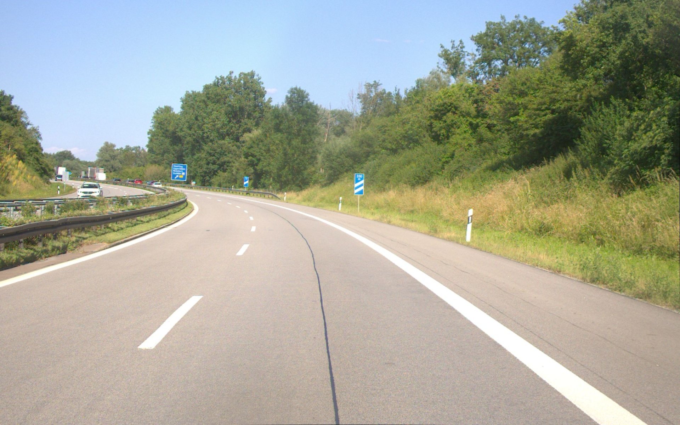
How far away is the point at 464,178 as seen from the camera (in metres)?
74.6

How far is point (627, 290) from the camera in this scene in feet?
63.7

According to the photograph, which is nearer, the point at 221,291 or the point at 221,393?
the point at 221,393

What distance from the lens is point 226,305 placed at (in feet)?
53.8

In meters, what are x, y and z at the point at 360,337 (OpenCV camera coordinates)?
(0.24, 1.35, 12.76)

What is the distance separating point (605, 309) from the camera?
15812 mm

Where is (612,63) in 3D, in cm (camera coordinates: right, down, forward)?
(1136, -594, 5027)

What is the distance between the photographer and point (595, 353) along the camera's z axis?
11.6 metres

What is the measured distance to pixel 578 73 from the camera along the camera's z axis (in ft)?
176

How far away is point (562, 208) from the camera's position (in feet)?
144

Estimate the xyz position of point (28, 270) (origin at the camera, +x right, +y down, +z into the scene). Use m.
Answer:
(-6.06, 1.22, 23.76)

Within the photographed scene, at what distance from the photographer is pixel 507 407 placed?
28.7 ft

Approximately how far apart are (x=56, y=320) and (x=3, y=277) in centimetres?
764

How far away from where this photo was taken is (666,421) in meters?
8.13

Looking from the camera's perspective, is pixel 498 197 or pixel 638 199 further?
pixel 498 197

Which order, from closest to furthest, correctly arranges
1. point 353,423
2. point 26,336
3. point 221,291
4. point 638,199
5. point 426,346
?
point 353,423, point 426,346, point 26,336, point 221,291, point 638,199

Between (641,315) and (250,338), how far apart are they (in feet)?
17.3

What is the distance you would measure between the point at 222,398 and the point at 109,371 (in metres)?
1.84

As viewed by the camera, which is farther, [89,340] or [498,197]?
[498,197]

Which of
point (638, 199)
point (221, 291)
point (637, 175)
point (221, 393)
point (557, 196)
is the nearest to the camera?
point (221, 393)

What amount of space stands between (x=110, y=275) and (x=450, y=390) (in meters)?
13.8

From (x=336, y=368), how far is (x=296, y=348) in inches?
55.7

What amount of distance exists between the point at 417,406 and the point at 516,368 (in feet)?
7.13
